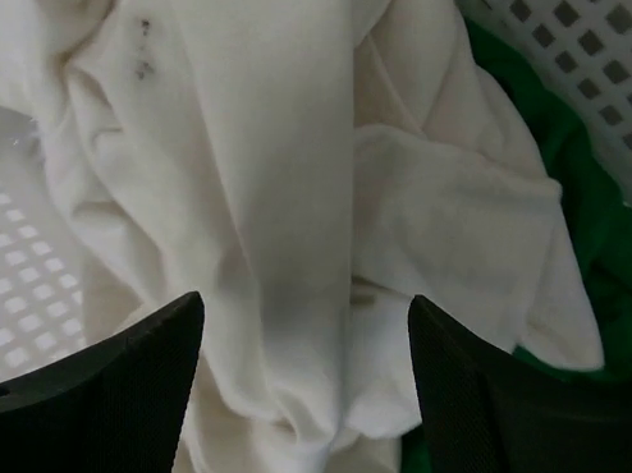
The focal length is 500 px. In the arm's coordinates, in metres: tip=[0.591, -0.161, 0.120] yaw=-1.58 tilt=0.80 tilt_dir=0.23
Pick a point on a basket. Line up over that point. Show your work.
Basket: pixel (614, 21)
Spot straight below the gripper: (312, 299)
Offset right in the image ≈ 0.082 m
Offset up in the image ≈ 0.079 m
Image right, in the arm's axes = (cos(yaw), sin(yaw)) = (cos(-1.58), sin(-1.58)) = (-0.009, -1.000)
Image up, in the arm's axes = (-sin(yaw), cos(yaw)) = (1.000, -0.009)
Move = offset right · image right + offset up · image up = 0.082 · (-0.009, -1.000) + 0.079 · (1.000, -0.009) = (0.078, -0.083) m
Goal = tip + move = (0.591, -0.161) + (0.078, -0.083) = (0.669, -0.244) m
Distance to move = √(0.078² + (-0.083)²) = 0.114 m
Already lined up (within 0.02 m)? 0.114 ≥ 0.02, so no
